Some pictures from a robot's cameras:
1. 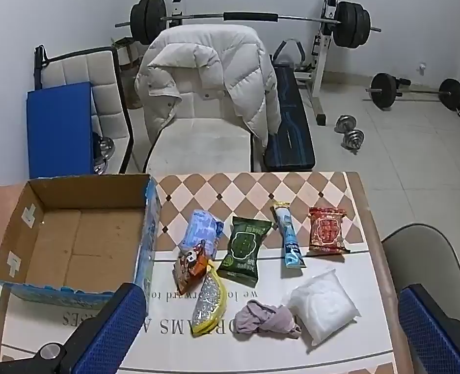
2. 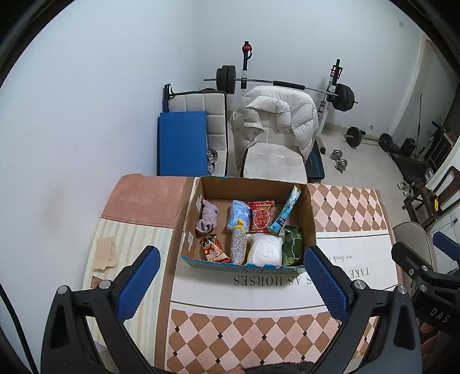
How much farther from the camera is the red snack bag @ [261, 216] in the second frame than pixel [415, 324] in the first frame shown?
44.7 centimeters

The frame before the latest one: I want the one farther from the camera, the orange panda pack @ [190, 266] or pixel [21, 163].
pixel [21, 163]

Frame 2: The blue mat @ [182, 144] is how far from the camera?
99.6 centimeters

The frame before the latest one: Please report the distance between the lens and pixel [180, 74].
122.0 centimeters

